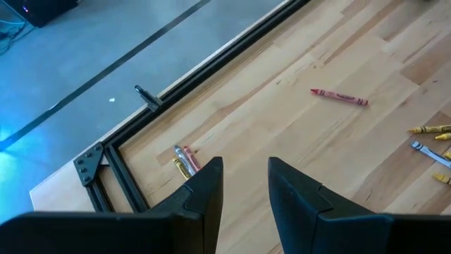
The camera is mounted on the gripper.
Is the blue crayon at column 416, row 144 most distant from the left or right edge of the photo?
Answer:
Left
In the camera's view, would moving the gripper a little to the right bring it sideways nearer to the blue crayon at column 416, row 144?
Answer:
Yes
